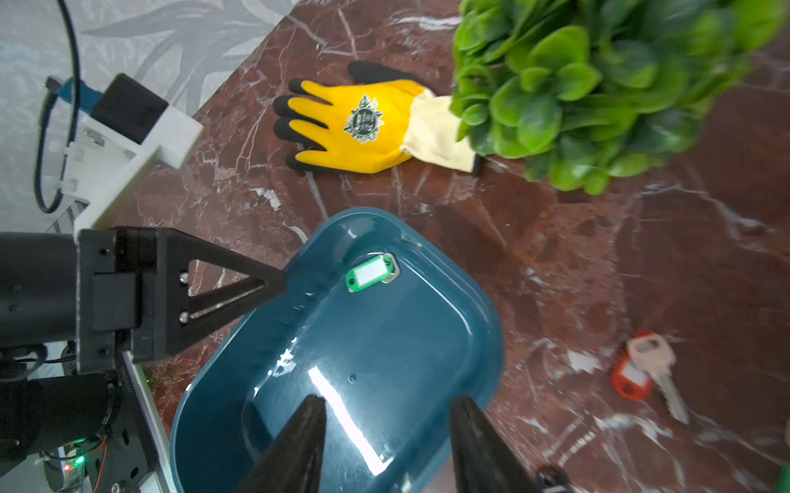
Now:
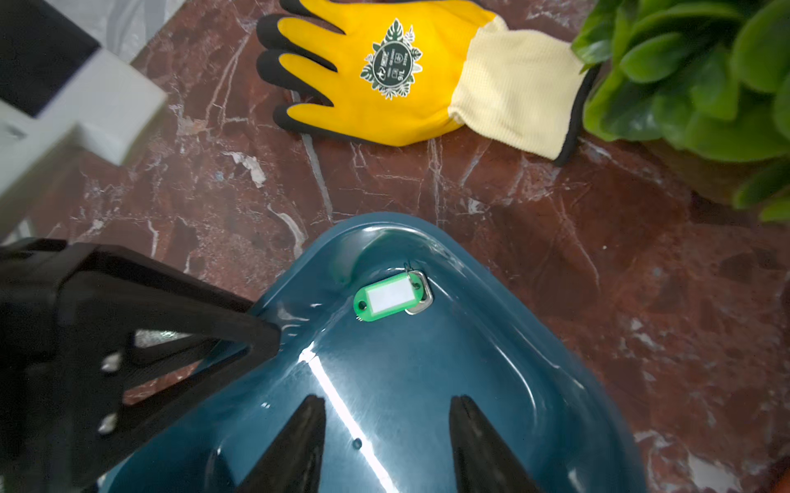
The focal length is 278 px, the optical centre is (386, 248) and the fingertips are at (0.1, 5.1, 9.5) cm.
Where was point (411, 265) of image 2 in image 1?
[383, 249]
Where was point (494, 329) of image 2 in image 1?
[442, 287]
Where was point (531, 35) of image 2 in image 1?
[447, 99]
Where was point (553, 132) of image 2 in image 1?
[467, 155]
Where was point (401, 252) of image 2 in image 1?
[376, 239]
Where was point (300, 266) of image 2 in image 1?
[307, 247]
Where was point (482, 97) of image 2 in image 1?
[421, 138]
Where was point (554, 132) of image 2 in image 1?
[468, 155]
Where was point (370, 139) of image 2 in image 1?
[352, 170]
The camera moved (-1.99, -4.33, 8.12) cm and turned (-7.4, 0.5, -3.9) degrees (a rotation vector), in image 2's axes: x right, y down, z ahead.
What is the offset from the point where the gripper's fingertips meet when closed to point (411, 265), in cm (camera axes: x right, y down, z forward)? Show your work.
Same point in image 1: (383, 249)
Lens distortion: small
Without the rotation = (383, 249) rotated by (7.4, -0.5, 3.9) degrees = (382, 213)
Shift in y = 213 − 265 = -52 px
Pixels from centre = 213 − 248 = -35 px
Depth = (focal length × move down − pixels from centre × move ahead) / shift = (278 × (-4.33) − (-35) × 8.12) / (-52) = (-1203.74 − (-284.2)) / (-52) = -919.54 / (-52) = 17.7 cm
Right of the camera = (x − centre x) × depth / focal length = (411 − 386) × 17.7 / 278 = 1.6 cm
Down from the camera = (y − centre y) × depth / focal length = (265 − 248) × 17.7 / 278 = 1.1 cm
Offset = (right, down, depth) − fingertips = (1.6, 1.1, 17.7) − (0.1, 5.1, 9.5) = (1.5, -4.0, 8.2) cm
Between the fingers? no
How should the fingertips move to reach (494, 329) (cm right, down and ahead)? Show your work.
Same point in image 1: (442, 287)
Lens distortion: small
Without the rotation = (442, 287) rotated by (7.4, -0.5, 3.9) degrees = (437, 254)
Shift in y = 254 − 329 = -75 px
Pixels from centre = 254 − 248 = 6 px
Depth = (focal length × move down − pixels from centre × move ahead) / shift = (278 × (-4.33) − 6 × 8.12) / (-75) = (-1203.74 − 48.72) / (-75) = -1252.46 / (-75) = 16.7 cm
Right of the camera ≈ 6.5 cm
Down from the camera ≈ 4.6 cm
Offset = (right, down, depth) − fingertips = (6.5, 4.6, 16.7) − (0.1, 5.1, 9.5) = (6.4, -0.5, 7.2) cm
Between the fingers? no
